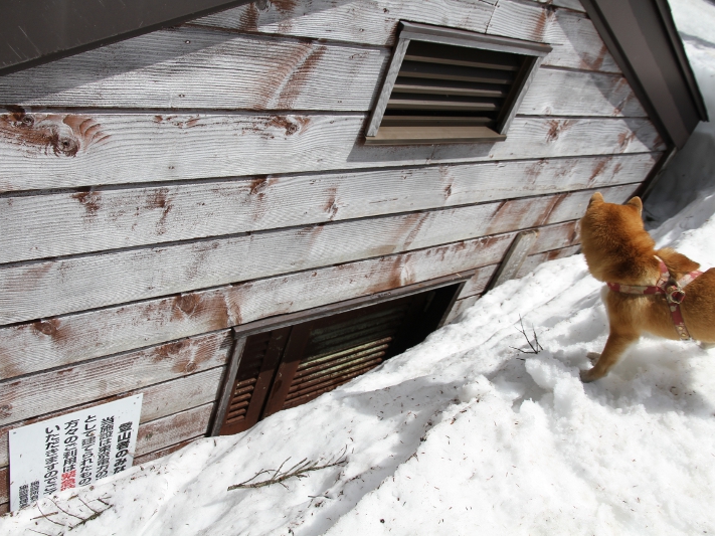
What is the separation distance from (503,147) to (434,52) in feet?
2.60

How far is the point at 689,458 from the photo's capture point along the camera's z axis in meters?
2.11

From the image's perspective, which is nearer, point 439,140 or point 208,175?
point 208,175

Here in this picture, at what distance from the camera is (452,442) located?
2116mm

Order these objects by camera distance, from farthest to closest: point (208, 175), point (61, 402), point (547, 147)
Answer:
point (547, 147) → point (61, 402) → point (208, 175)

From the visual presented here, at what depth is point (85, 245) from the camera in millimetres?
1840

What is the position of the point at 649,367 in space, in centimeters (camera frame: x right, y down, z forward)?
(149, 51, 249)

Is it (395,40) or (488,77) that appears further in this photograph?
(488,77)

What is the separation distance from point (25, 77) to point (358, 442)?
200 cm

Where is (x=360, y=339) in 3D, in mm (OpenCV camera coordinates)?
(24, 541, 3709)

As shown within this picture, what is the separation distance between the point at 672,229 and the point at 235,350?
11.8 ft

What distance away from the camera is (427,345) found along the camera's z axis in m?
3.51

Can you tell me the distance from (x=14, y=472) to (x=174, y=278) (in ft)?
4.41

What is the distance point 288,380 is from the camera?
11.5 ft

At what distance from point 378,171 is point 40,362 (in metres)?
1.71

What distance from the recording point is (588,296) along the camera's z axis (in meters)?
3.59

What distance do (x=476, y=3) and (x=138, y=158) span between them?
60.9 inches

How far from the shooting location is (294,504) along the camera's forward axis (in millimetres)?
2210

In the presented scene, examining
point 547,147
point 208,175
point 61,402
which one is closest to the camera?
point 208,175

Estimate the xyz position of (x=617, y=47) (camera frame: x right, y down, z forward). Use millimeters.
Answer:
(1468, -1241, 2745)

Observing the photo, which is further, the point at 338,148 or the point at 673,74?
the point at 673,74

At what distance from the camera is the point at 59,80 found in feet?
4.80

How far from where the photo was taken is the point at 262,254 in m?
2.35
